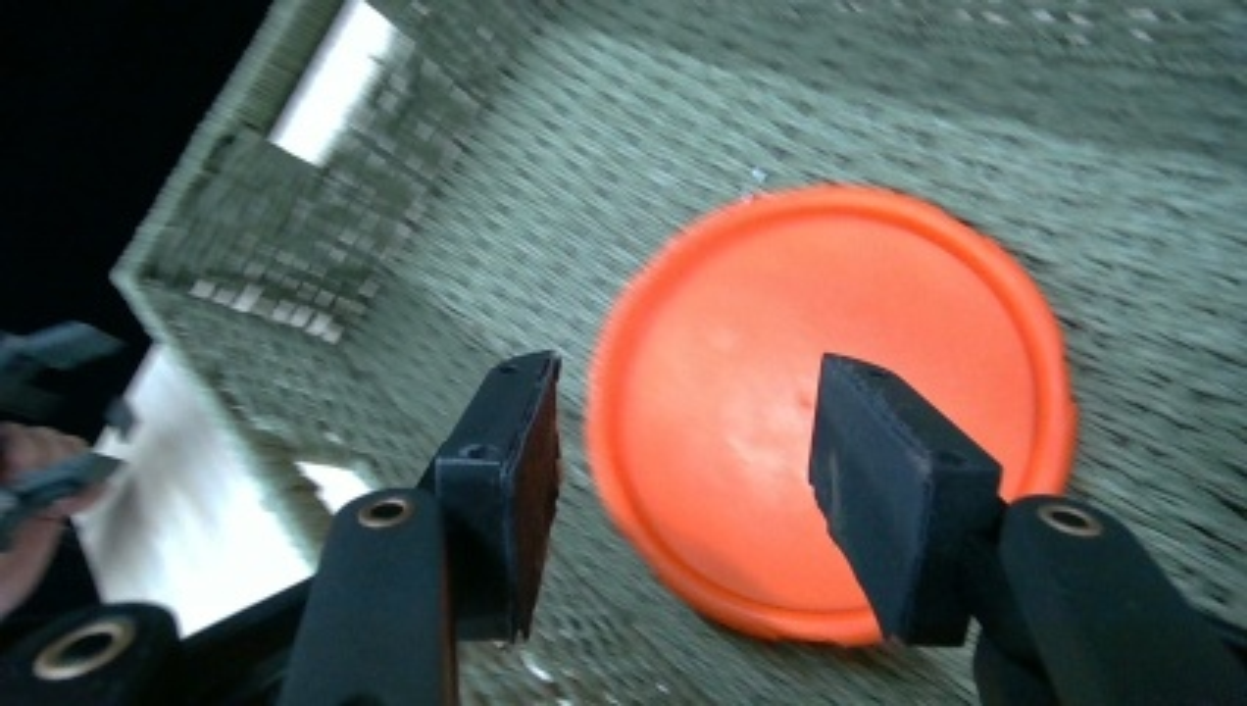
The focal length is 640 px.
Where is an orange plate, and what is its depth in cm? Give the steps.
Pixel: (819, 272)
Opposite edges: (641, 550), (1002, 253)
Apparent span = √((1002 − 641)² + (550 − 253)²) = 467 px
True span ≈ 14.6 cm
Distance = focal length × true span / apparent span = 640 × 14.6 / 467 = 20.0 cm
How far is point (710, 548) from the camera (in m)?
0.210
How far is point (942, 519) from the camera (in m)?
0.070
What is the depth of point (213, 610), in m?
0.380
